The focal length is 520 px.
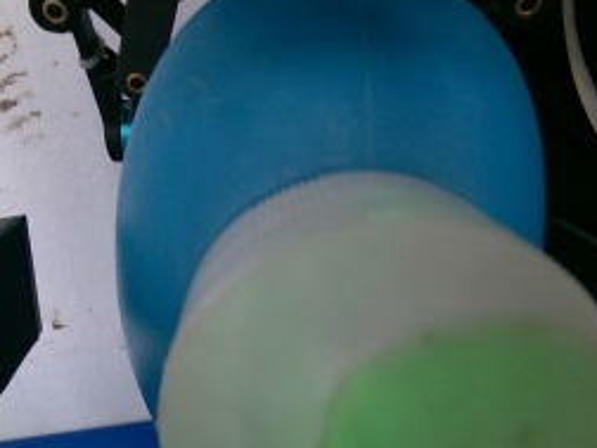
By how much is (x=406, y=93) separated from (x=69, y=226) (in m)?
0.26

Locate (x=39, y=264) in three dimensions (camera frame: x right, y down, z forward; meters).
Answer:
(-0.155, 0.024, 0.291)

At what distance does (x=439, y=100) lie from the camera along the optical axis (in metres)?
0.08

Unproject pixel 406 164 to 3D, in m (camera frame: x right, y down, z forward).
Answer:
(0.015, -0.008, 0.074)

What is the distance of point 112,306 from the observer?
303 mm

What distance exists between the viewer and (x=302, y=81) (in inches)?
2.90

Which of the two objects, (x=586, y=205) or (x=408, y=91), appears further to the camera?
(x=586, y=205)

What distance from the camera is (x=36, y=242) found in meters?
0.29

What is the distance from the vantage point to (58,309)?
0.987 ft

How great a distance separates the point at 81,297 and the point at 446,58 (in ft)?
0.91

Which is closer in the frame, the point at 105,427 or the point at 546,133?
the point at 105,427

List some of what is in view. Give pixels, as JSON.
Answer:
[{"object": "frosted white cap", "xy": [396, 366]}]

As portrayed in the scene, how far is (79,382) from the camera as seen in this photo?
31.9 centimetres

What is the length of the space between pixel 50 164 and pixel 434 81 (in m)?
0.25

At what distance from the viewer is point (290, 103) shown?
7.3cm

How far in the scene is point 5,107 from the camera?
26.1cm

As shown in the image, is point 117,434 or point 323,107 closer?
point 323,107

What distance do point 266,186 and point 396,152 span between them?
0.02 m
